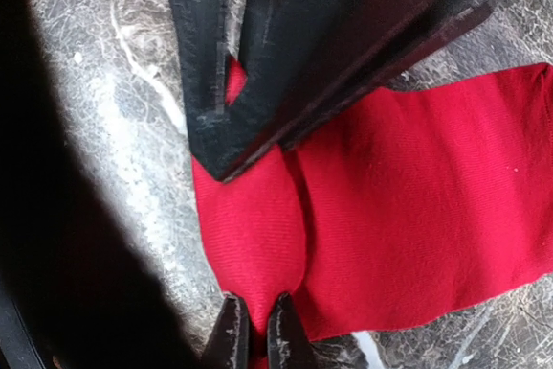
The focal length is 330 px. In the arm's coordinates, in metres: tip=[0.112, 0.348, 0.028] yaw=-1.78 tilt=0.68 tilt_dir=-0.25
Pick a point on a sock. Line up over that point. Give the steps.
Sock: pixel (416, 195)
Spot straight below the gripper: (256, 293)
Offset right in the image ≈ 0.051 m
Offset up in the image ≈ 0.030 m
Image right, in the arm's axes = (cos(yaw), sin(yaw)) = (cos(-1.78), sin(-1.78)) = (-0.208, -0.978)
Image up, in the arm's axes = (-sin(yaw), cos(yaw)) = (0.978, -0.208)
Move = offset right × image right + offset up × image up = 0.051 × (-0.208, -0.978) + 0.030 × (0.978, -0.208) = (0.019, -0.056) m
Target = tip + move = (0.112, 0.348) + (0.019, -0.056) = (0.131, 0.292) m
Length of the move = √(0.019² + (-0.056)²) = 0.059 m
Already lined up (within 0.02 m)? 0.059 ≥ 0.02, so no
